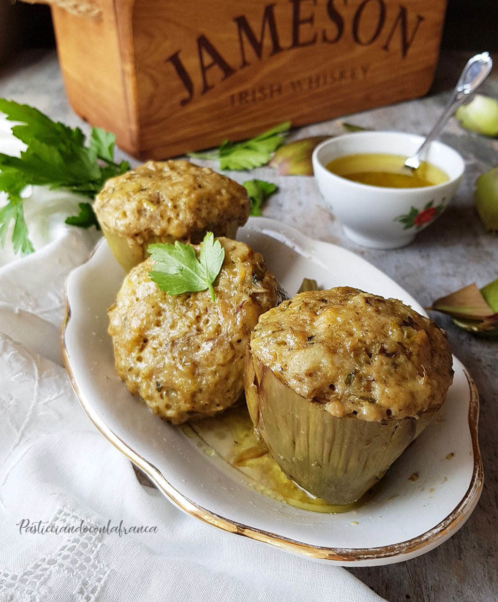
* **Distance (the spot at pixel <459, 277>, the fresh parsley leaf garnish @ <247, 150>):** 193 mm.
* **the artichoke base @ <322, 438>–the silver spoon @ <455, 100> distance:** 305 mm.
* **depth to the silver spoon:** 576 mm.
